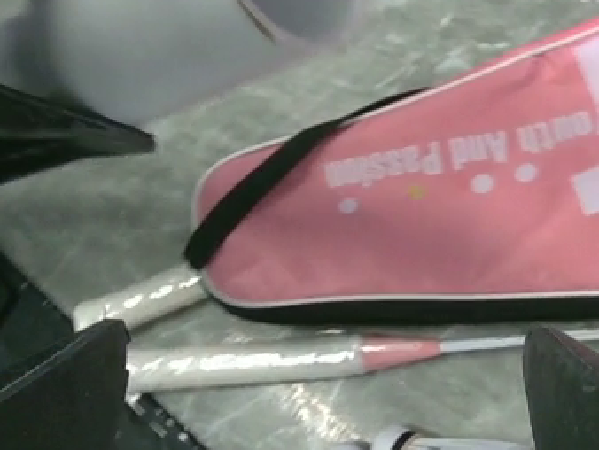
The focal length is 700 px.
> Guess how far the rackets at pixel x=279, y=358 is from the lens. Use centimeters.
I'd estimate 40.7 cm.
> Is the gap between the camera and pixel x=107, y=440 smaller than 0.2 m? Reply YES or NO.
YES
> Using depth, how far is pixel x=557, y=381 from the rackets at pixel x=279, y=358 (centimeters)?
~29.7 cm
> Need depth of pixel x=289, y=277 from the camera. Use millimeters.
I'd estimate 395 mm.
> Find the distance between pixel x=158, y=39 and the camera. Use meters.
It's 0.219 m away.
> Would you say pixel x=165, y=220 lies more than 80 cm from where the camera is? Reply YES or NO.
NO
